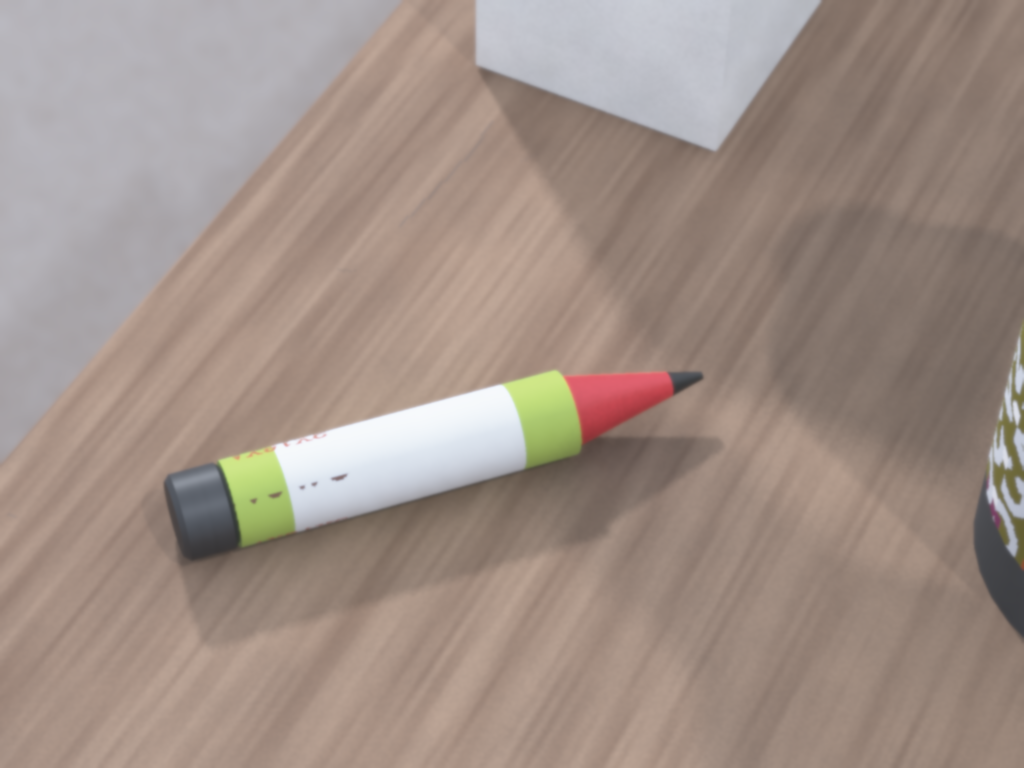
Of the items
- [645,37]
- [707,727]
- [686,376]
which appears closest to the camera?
[707,727]

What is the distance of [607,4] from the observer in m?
0.466

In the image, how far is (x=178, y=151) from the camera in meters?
1.205

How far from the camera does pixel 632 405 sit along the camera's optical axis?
1.385ft

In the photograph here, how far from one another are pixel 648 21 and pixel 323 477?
121 millimetres

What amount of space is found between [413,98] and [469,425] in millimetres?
104

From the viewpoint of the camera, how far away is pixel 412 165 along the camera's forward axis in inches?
18.77

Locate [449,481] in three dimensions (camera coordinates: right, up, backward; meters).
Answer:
(-0.011, -0.017, -0.413)

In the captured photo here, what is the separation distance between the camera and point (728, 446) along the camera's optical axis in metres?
0.429

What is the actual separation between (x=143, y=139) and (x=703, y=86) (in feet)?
2.413

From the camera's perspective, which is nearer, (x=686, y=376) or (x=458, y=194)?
(x=686, y=376)

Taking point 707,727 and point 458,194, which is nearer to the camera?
point 707,727

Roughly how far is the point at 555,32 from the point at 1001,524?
5.74 inches

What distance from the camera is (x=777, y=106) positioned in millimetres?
490

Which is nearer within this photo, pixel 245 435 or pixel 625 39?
pixel 245 435

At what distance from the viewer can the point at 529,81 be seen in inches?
19.36

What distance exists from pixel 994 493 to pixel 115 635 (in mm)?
151

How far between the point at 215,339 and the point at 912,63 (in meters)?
0.162

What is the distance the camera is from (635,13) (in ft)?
1.523

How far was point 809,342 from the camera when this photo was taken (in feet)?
1.462

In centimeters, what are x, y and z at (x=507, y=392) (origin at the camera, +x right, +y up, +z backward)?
(-0.1, -0.2, -41.6)

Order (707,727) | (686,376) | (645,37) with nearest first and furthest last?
(707,727)
(686,376)
(645,37)

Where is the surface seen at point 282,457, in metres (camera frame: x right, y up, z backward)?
(-0.040, -0.013, -0.406)
